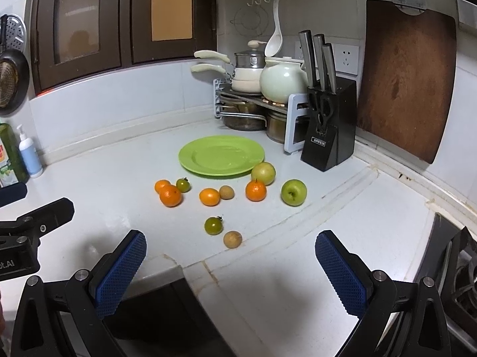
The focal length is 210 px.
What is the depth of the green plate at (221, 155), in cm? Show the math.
True span ≈ 21.8 cm
Edge pixels: (178, 156), (264, 156)
Apparent span = 264 − 178 = 86 px
Distance = focal length × true span / apparent span = 210 × 21.8 / 86 = 53.2 cm
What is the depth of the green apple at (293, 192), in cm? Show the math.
True span ≈ 4.8 cm
Edge pixels: (290, 205), (298, 180)
Apparent span = √((298 − 290)² + (205 − 180)²) = 26 px
Distance = focal length × true span / apparent span = 210 × 4.8 / 26 = 38.8 cm
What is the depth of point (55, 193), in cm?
39.3
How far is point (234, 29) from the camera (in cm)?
67.3
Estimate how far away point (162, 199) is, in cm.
36.6
